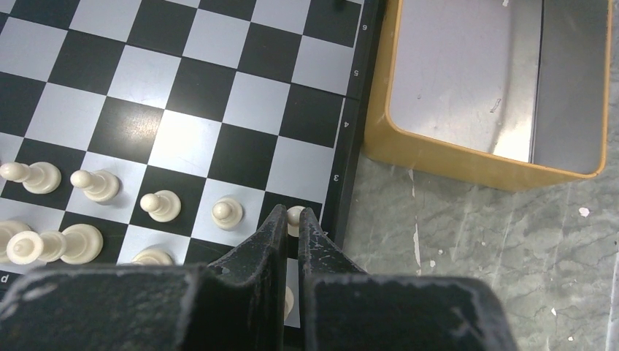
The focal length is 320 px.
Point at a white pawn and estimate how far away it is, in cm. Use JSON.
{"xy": [39, 175], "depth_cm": 14.9}
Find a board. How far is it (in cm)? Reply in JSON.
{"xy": [194, 95], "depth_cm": 17.3}
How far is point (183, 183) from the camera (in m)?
0.164
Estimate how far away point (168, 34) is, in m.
0.179
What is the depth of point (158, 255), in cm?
15.2
